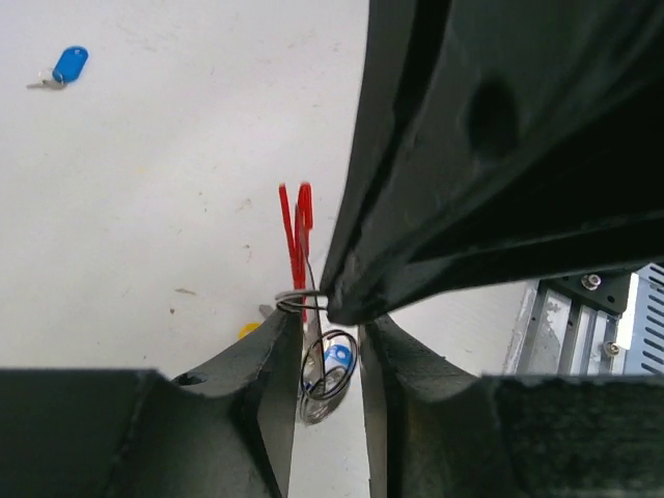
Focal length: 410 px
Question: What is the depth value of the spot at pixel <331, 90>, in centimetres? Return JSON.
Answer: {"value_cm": 40.5}

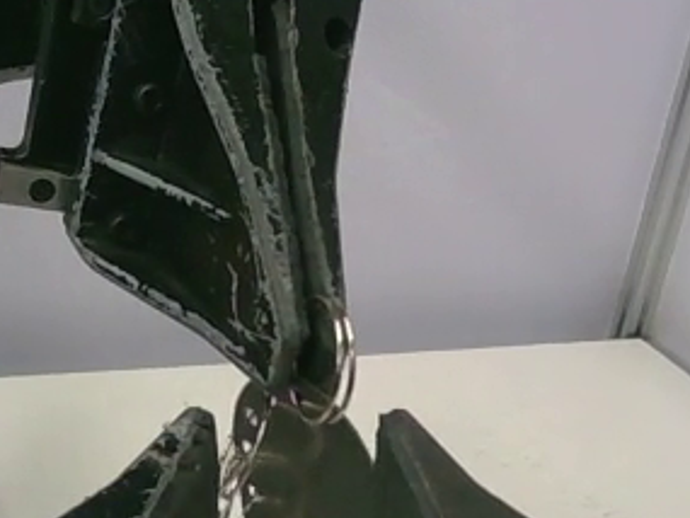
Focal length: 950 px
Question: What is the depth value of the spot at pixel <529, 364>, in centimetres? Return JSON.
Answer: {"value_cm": 91.7}

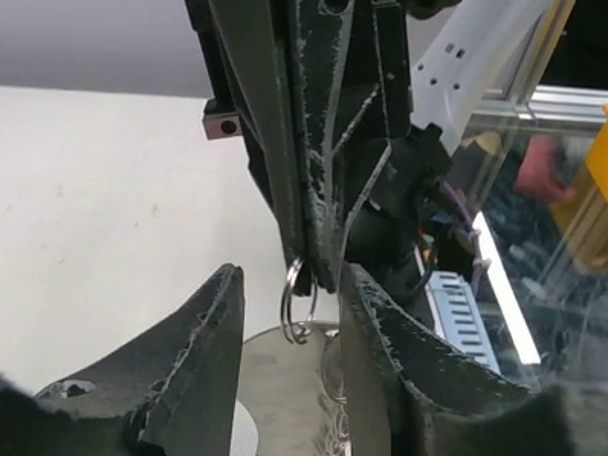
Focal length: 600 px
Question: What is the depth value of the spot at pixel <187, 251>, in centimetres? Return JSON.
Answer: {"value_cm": 54.2}

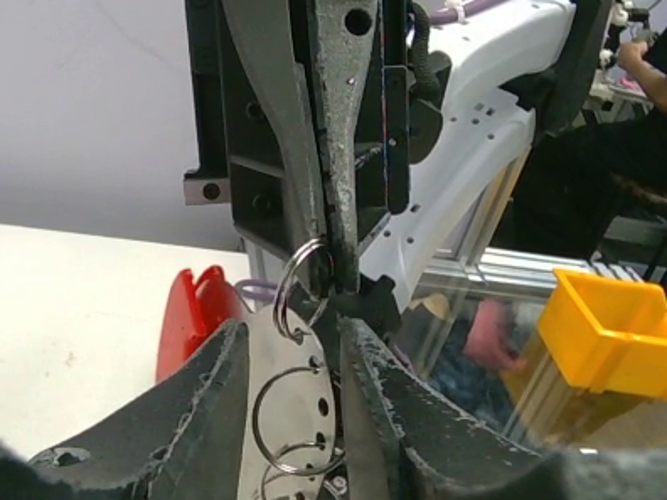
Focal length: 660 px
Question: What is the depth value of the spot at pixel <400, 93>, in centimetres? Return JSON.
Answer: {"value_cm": 22.1}

